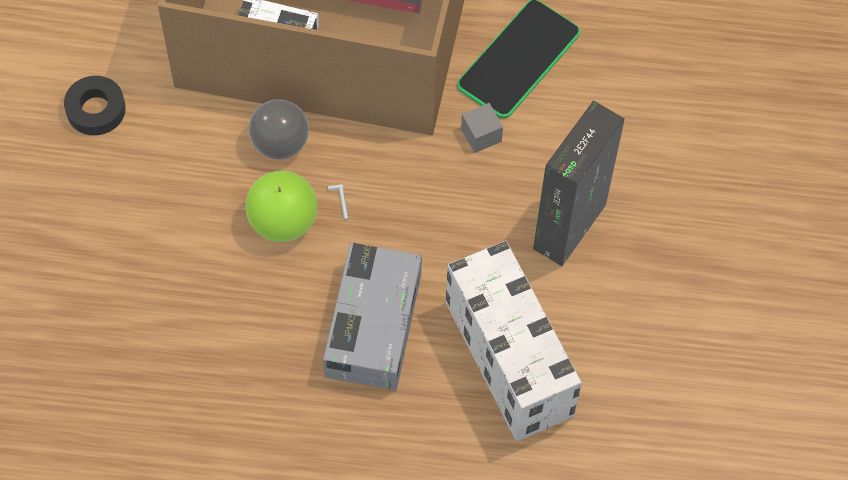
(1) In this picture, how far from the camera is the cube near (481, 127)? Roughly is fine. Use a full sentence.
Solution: The photo places the cube near (481, 127) at a depth of 2.1 m.
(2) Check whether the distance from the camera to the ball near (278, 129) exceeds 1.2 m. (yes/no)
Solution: yes
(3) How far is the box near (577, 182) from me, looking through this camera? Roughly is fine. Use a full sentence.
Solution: Relative to the camera, the box near (577, 182) sits at a depth of 1.9 m.
